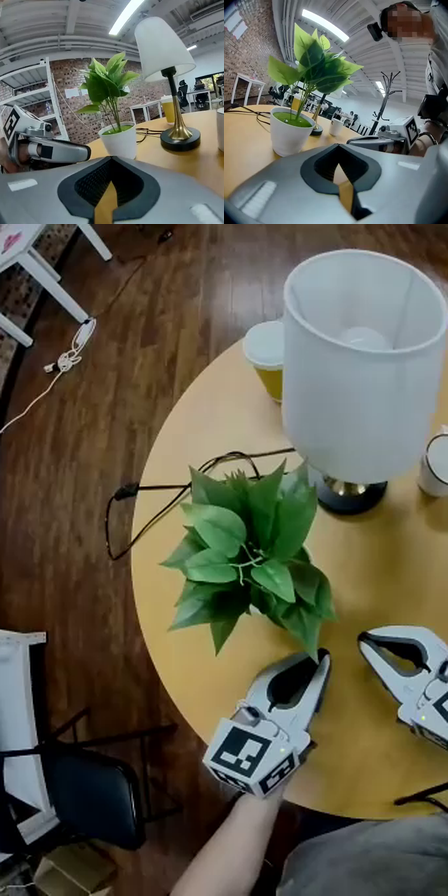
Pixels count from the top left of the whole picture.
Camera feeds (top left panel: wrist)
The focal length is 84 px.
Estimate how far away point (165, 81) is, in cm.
392.5
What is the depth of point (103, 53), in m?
2.26
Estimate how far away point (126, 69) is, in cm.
267.6
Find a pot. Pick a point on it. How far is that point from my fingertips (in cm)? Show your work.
Where the fingertips would meet: at (107, 155), depth: about 10.7 cm
Pot: at (118, 139), depth: about 18.6 cm
Forward = object depth - fingertip depth = 18.6 - 10.7 = 7.9 cm
Right of the fingertips: about 2.1 cm
Down from the fingertips: about 0.1 cm
Straight-line distance = sqrt(forward^2 + right^2 + down^2) = sqrt(7.9^2 + 2.1^2 + 0.1^2) = 8.2 cm
